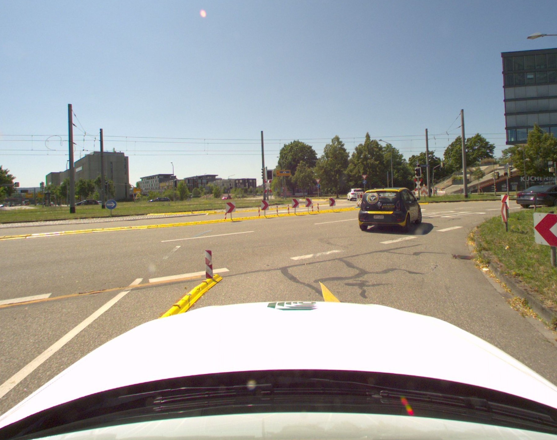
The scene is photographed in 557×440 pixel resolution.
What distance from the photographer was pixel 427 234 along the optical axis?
9253 mm

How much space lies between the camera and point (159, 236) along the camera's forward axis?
10.7 metres

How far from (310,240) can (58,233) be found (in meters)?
10.7

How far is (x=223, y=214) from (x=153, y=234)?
26.2 ft

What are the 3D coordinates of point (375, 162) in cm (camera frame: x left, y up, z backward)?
(-1775, 1034, -5321)

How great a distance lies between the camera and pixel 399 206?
9.12 metres

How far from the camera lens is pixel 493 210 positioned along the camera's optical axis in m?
17.2

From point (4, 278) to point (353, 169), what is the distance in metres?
55.2

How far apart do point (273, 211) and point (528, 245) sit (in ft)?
49.0

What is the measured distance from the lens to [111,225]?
48.8 ft

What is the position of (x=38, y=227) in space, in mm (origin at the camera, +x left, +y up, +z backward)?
(11774, -298, -15206)

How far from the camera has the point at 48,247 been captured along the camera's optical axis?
9.18m

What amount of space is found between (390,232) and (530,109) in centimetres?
7205

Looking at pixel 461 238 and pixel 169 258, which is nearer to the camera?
pixel 169 258

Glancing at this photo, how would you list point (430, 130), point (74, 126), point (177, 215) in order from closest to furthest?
1. point (177, 215)
2. point (74, 126)
3. point (430, 130)

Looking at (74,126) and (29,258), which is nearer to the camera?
(29,258)

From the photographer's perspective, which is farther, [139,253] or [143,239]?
[143,239]

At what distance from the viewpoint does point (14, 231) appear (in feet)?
45.9

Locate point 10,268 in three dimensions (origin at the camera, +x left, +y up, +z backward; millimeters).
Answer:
(5695, -992, -6676)

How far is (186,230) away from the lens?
11907mm

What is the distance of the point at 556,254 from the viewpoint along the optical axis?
5.50m

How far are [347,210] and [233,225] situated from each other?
892cm

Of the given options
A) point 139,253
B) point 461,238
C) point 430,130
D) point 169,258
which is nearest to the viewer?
point 169,258
